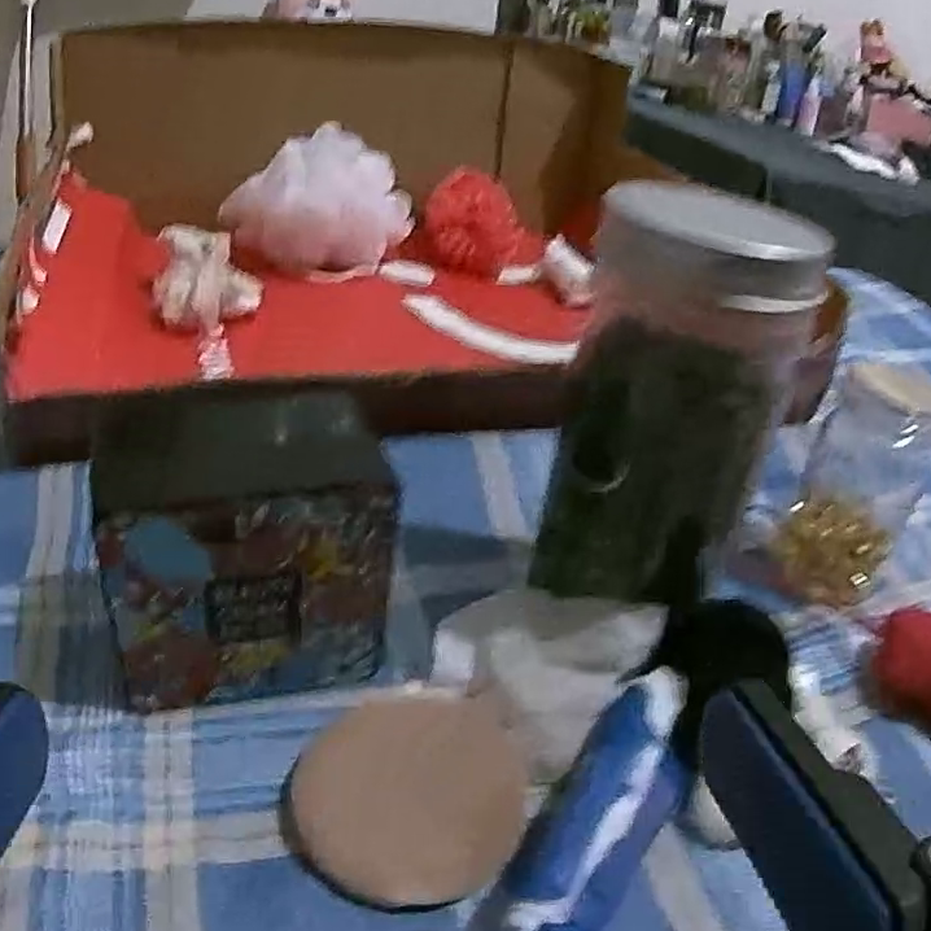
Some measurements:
Operator: Does the red puff seen at x=473, y=230 fit in 10 centimeters of space side to side?
Robot: yes
Operator: For this photo, is the tall jar seen at x=711, y=288 or the red puff seen at x=473, y=230 closer to the camera?
Robot: the tall jar
Operator: Straight-line distance, the red puff seen at x=473, y=230 to the tall jar seen at x=711, y=288?
Robot: 30.9 centimeters
